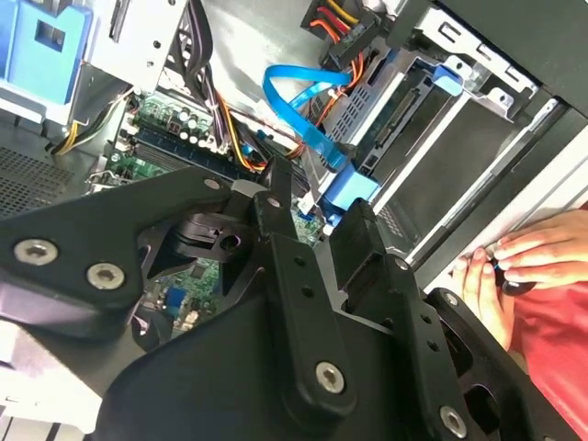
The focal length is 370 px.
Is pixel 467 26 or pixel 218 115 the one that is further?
pixel 218 115

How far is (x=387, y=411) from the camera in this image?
73 millimetres

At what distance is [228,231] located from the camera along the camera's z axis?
0.367 feet

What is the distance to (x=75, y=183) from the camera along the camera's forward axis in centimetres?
31.8

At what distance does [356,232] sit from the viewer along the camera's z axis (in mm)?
143

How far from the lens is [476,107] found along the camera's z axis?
0.28m

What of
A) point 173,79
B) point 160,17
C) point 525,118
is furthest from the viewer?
point 173,79

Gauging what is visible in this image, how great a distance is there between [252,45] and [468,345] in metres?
0.31

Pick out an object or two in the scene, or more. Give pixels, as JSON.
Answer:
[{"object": "blue data cable", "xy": [303, 120]}]

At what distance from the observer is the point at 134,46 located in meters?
0.17

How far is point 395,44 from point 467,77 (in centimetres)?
5.4

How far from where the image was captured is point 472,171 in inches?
10.18

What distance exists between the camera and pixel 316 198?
0.25 m

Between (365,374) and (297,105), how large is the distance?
0.803 ft

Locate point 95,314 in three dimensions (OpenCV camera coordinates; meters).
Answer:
(-0.034, 0.017, 0.062)

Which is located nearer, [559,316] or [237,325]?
[237,325]

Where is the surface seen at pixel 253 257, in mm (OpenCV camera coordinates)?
(-11, 12, 106)
